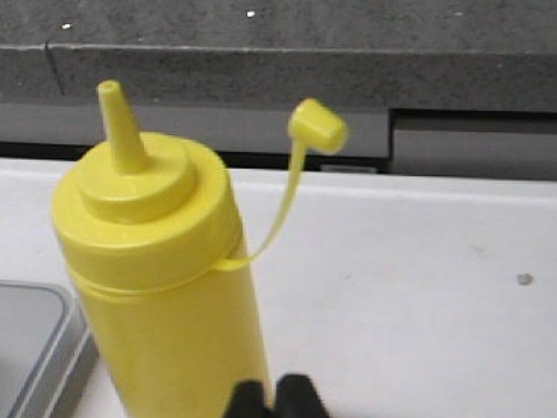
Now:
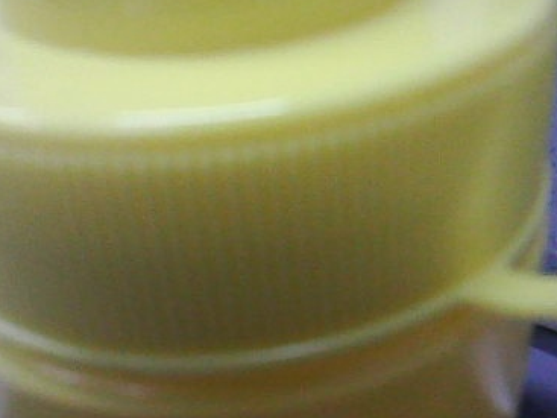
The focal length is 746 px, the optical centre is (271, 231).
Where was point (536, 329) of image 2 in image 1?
[396, 115]
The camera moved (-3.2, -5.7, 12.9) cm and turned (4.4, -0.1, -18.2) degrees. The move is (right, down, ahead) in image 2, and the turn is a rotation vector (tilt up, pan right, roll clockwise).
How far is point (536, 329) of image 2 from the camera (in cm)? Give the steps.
In image 1: (396, 115)
Lens distortion: small
With the camera's turn undone = (396, 115) rotated by (-4.4, 0.1, 18.2) degrees = (417, 217)
Shift in x = 417 − 536 = -119 px
Pixels from centre = 417 − 271 = 146 px
Depth = (focal length × move right − pixels from centre × move ahead) / shift = (746 × (-3.2) − 146 × 12.9) / (-119) = (-2387.2 − 1883.4) / (-119) = -4270.6 / (-119) = 35.9 cm
